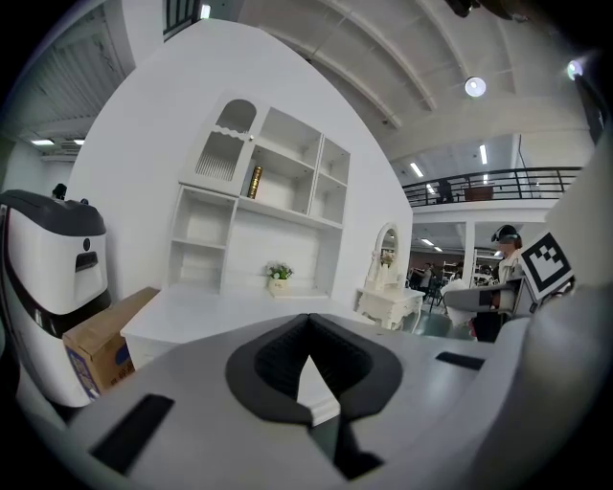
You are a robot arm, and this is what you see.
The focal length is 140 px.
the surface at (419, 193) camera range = 390 cm
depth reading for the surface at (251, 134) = 63 cm
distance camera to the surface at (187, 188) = 52 cm
